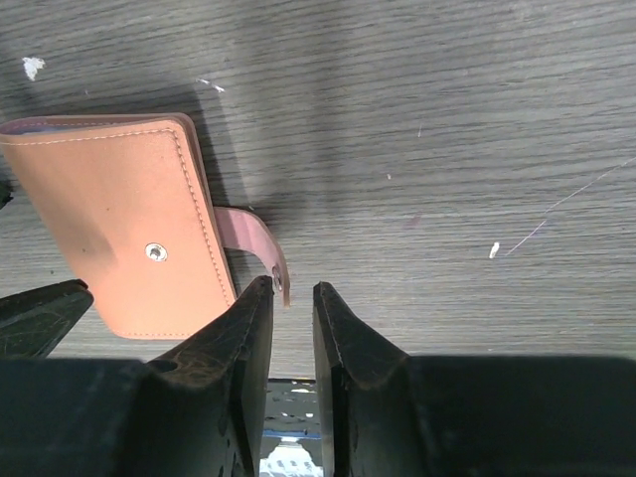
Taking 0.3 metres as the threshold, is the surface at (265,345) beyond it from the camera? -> Nope.
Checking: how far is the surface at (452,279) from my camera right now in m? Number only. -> 0.187
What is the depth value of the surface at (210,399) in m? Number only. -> 0.050
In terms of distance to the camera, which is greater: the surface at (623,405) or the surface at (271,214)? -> surface at (271,214)
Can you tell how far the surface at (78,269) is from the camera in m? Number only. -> 0.182
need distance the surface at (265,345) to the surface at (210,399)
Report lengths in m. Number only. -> 0.075
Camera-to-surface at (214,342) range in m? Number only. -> 0.088
